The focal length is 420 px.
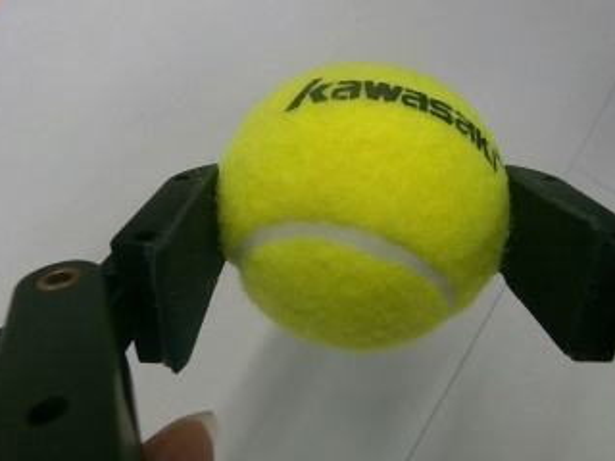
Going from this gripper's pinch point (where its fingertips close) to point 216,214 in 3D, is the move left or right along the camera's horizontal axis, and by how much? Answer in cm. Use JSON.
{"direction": "left", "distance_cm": 3.4}

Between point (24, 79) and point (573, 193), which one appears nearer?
point (573, 193)

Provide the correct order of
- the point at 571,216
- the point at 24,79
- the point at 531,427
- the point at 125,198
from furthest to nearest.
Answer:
1. the point at 24,79
2. the point at 125,198
3. the point at 531,427
4. the point at 571,216

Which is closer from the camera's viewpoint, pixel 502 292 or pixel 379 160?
pixel 379 160

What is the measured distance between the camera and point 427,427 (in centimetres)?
16.1

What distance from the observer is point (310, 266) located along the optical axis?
0.087m

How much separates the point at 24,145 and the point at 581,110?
0.281 m

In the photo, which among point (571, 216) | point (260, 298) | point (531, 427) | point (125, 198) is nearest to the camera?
point (571, 216)

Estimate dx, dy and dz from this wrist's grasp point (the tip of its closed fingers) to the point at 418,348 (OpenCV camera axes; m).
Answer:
(0.035, 0.054, 0.064)

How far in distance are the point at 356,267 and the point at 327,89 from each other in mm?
39

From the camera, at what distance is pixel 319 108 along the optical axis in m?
0.087

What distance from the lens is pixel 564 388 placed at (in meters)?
0.166

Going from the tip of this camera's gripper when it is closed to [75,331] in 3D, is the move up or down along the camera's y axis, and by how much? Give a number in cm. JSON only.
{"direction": "down", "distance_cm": 2.0}

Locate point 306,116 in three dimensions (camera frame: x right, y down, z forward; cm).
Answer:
(0.0, -2.4, 8.7)

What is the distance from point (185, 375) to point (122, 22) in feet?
0.620

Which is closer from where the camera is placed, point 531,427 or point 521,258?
point 521,258

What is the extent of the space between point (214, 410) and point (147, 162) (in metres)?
0.116

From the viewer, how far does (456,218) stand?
0.083m

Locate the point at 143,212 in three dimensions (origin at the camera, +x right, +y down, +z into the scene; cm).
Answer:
(-3.4, -0.4, 8.8)

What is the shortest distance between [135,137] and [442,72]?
6.35 inches

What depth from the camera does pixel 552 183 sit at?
94mm

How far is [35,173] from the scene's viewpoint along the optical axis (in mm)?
200

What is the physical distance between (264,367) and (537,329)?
117 millimetres

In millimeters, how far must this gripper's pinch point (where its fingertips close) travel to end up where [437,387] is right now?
99

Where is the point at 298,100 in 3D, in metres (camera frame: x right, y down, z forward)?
(-0.002, -0.028, 0.091)

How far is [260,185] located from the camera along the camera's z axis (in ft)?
0.294

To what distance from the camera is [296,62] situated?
22.1 centimetres
